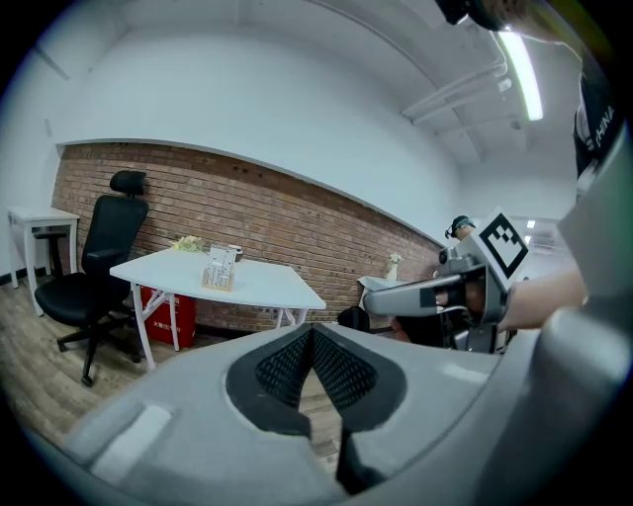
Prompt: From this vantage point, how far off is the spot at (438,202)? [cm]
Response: I'd estimate 173.7 cm.

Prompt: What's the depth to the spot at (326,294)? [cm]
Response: Roughly 137.9 cm.

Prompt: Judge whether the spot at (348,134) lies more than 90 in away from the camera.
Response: No.

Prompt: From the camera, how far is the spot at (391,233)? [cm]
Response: Depth: 159.1 cm.

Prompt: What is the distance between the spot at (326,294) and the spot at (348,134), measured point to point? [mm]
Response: Straight line: 1467 mm.

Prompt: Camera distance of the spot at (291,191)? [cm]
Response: Maybe 112.7 cm.

